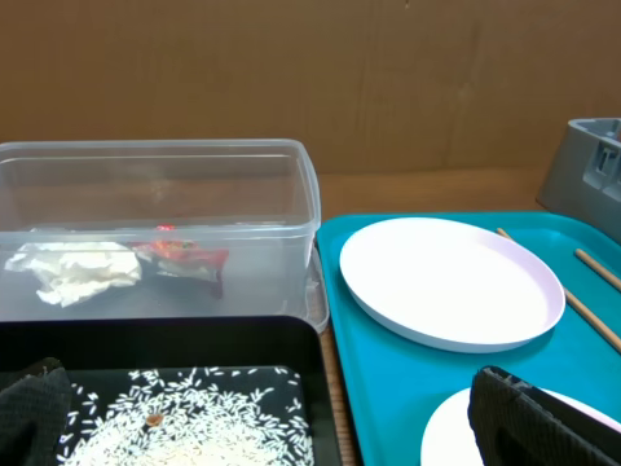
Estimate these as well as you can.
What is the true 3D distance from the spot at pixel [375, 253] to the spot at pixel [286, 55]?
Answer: Estimated: 29.0 centimeters.
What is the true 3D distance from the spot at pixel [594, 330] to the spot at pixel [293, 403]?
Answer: Estimated: 25.3 centimeters.
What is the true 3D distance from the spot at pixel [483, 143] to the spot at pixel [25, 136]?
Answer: Estimated: 65.7 centimeters.
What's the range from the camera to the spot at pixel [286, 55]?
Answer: Around 53.8 centimeters.
